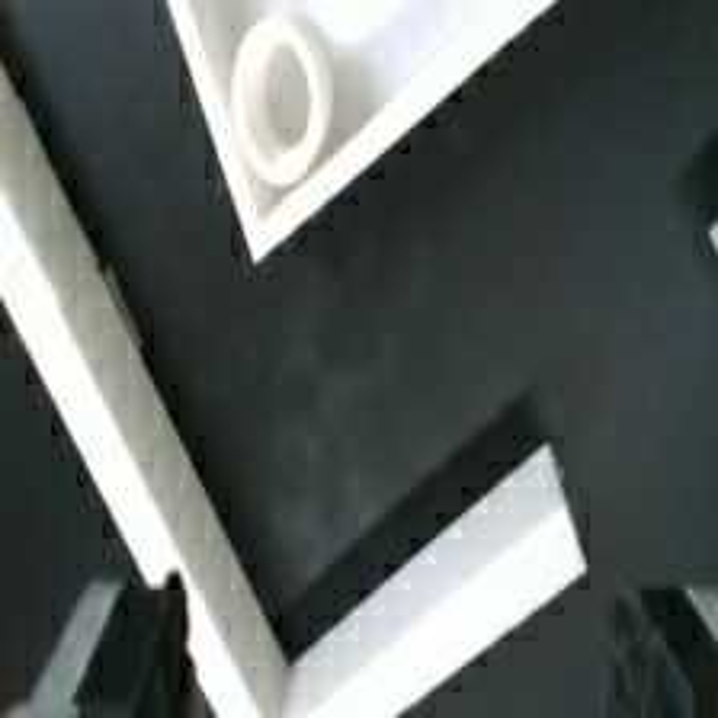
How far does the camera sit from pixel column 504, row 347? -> 0.223 metres, roughly.
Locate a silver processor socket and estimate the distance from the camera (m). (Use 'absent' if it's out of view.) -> absent
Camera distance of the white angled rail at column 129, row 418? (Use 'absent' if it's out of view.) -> I'd say 0.226 metres.
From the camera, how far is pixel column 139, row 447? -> 0.226 metres.
